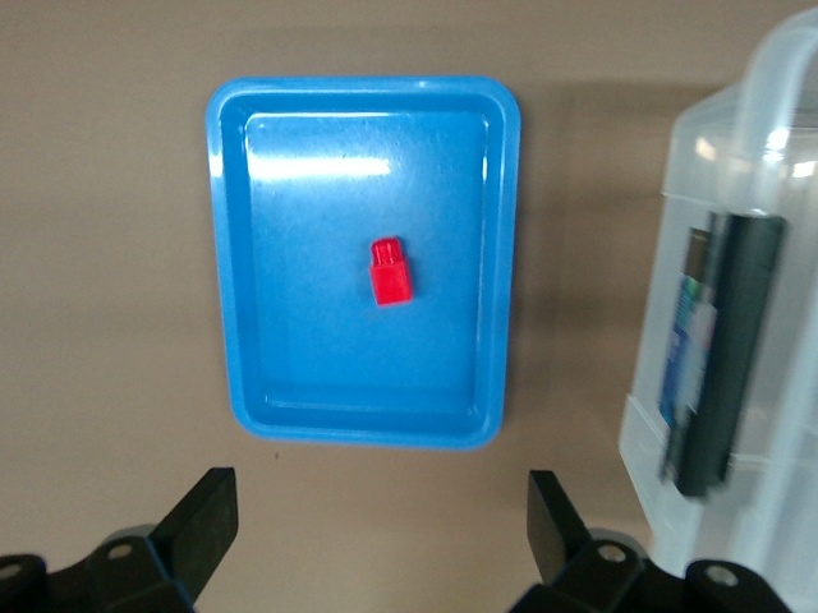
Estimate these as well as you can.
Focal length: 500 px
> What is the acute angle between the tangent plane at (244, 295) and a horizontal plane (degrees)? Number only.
65
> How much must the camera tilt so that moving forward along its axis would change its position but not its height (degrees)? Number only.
75
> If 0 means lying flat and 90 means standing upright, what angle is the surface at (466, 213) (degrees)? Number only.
0
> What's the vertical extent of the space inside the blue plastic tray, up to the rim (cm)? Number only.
2.8
